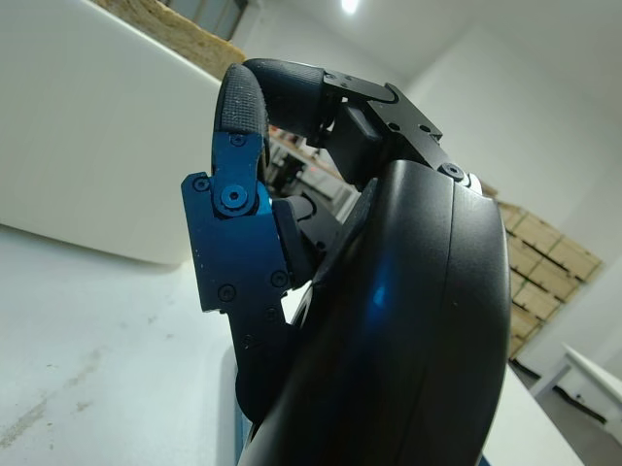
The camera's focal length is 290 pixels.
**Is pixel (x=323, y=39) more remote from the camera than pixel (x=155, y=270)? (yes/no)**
yes

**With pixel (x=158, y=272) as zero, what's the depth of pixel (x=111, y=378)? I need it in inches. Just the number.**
-3.8

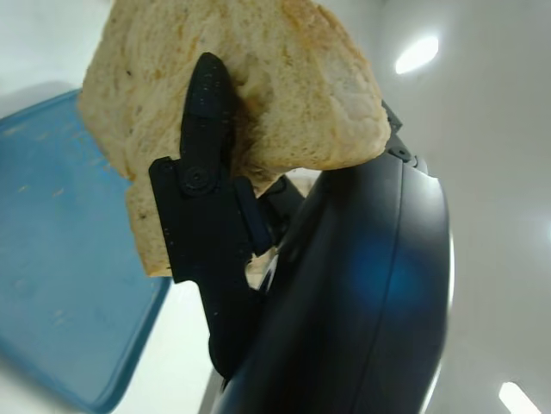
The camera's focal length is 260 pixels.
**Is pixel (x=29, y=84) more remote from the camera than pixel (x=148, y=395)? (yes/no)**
no

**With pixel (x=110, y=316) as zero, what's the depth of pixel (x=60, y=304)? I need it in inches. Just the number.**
-1.9

